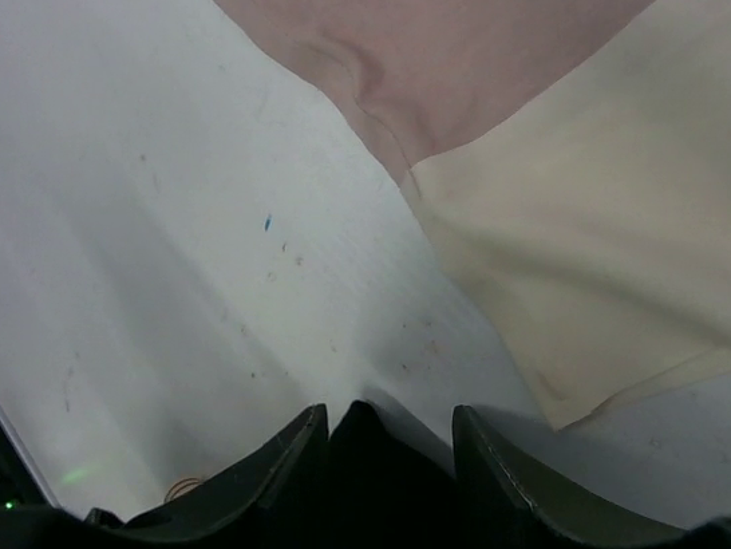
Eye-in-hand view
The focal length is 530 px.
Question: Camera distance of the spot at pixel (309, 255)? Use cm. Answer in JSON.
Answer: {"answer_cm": 17.3}

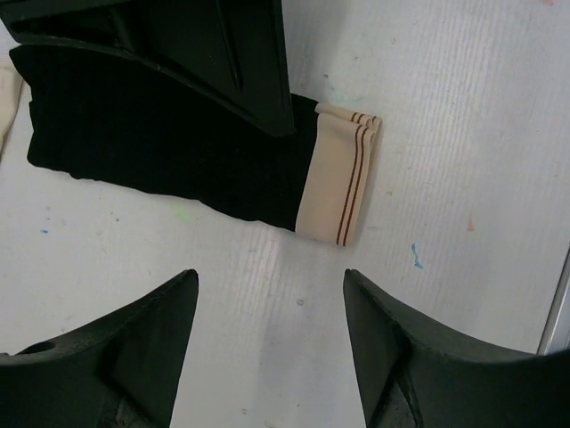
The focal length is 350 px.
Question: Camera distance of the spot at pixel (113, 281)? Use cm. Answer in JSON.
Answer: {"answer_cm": 25.3}

